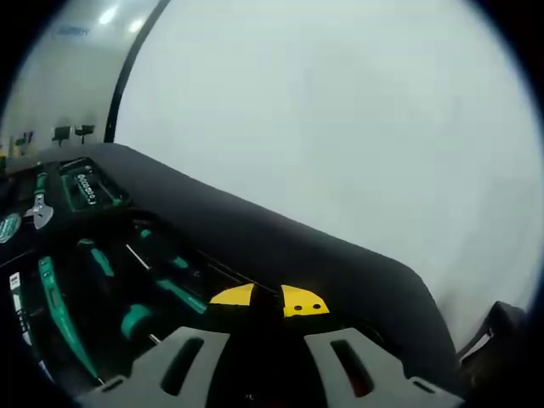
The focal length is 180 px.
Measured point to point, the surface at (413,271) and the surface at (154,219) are 457 mm apart.
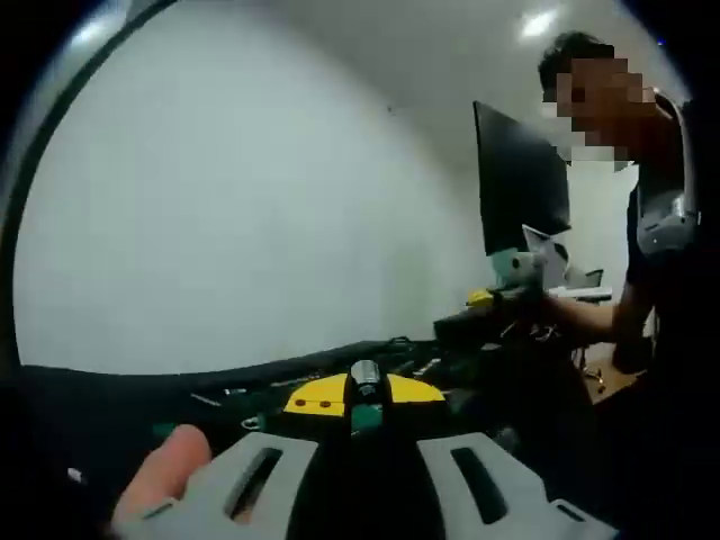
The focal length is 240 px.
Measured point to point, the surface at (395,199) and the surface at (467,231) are 1159 mm apart.
